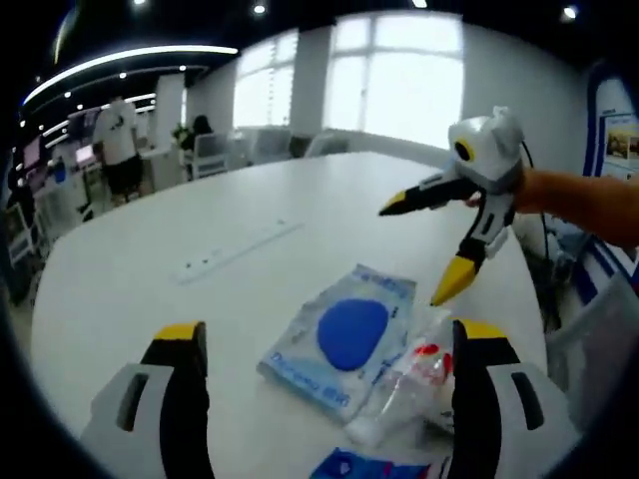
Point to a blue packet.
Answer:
(355, 466)

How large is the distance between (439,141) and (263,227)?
2.251 meters

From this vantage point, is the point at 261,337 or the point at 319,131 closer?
the point at 261,337

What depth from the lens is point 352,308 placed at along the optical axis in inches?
10.28

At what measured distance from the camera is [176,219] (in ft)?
1.488

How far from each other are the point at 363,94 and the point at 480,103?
141.5 centimetres

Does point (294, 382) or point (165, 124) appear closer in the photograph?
point (294, 382)

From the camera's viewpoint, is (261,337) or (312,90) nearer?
(261,337)

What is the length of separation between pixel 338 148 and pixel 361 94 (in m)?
0.816

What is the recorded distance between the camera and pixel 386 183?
0.891 m

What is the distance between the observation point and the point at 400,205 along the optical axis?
0.268 m

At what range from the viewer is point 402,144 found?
86.58 inches

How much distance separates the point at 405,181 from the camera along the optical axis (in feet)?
3.172

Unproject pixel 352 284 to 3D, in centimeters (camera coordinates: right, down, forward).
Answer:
(3.6, 7.2, 30.0)

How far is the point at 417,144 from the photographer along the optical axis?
209.3 cm

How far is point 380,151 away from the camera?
2395 mm

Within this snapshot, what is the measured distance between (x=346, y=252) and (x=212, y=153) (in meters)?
2.509

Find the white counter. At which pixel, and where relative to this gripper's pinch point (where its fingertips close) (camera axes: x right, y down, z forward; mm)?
(200, 299), offset (-179, 42, 128)

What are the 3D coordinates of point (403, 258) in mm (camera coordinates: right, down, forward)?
(146, 46, 388)
